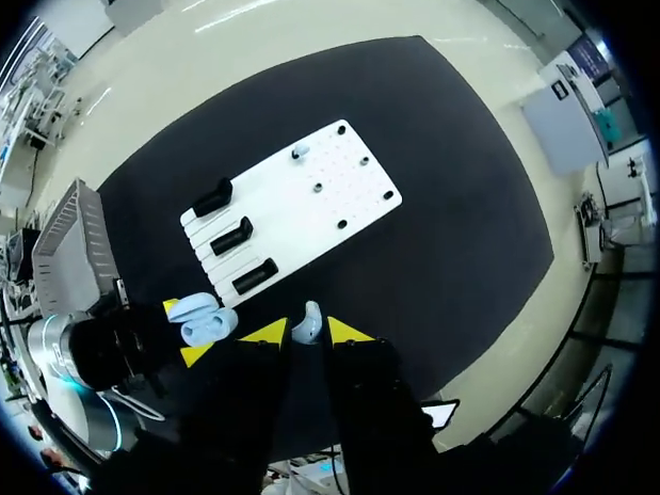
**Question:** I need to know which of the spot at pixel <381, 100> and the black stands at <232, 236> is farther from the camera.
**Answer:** The spot at pixel <381, 100>

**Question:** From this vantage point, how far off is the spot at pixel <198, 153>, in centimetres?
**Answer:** About 29.4 centimetres

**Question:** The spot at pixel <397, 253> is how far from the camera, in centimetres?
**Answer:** About 31.2 centimetres

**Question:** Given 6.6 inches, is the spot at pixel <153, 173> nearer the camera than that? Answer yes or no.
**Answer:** No

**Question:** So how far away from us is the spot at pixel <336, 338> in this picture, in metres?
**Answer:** About 0.094 metres

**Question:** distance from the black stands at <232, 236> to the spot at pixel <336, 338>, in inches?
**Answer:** About 8.7 inches

